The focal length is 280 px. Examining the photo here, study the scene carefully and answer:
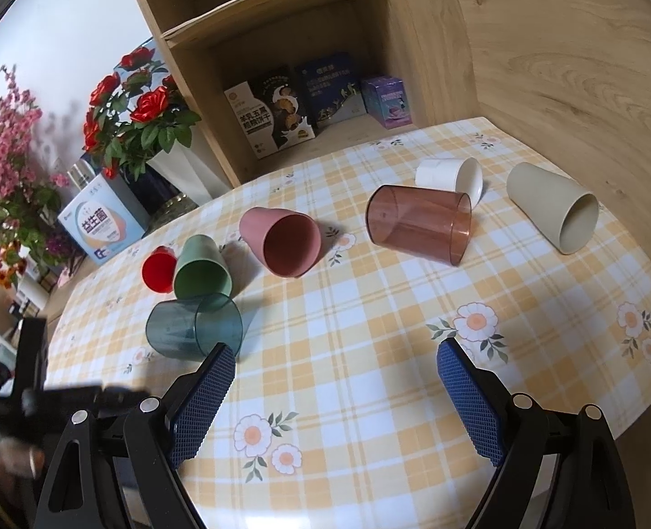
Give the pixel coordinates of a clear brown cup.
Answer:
[419,222]

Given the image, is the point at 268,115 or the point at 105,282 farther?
the point at 268,115

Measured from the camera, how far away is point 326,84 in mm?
665

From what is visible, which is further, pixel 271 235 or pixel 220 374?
pixel 271 235

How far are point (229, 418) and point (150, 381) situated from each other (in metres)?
0.143

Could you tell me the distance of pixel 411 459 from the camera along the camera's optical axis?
6.08 inches

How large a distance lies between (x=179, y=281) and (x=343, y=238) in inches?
8.04

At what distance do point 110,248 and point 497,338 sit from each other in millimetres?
970

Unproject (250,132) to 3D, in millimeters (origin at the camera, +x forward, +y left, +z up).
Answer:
(670, 200, 351)

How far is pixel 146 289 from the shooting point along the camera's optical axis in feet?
1.397

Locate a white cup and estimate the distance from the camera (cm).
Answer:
(449, 180), 27.5 cm

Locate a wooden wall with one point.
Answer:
(588,61)

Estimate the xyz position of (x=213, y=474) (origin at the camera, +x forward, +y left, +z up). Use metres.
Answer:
(0.182, 0.101, -0.185)

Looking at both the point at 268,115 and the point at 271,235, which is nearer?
the point at 271,235

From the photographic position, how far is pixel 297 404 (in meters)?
0.213

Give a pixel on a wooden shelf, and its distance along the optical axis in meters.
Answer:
(406,61), 0.447 meters

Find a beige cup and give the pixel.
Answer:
(551, 210)

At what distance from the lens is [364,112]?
0.732 metres

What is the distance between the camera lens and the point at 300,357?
245 millimetres

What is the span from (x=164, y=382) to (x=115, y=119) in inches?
18.67

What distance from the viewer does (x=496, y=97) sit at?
39.3 centimetres

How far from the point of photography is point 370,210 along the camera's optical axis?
0.887 feet

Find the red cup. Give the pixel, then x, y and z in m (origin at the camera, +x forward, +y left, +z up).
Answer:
(159, 270), at (0.385, 0.261, -0.007)
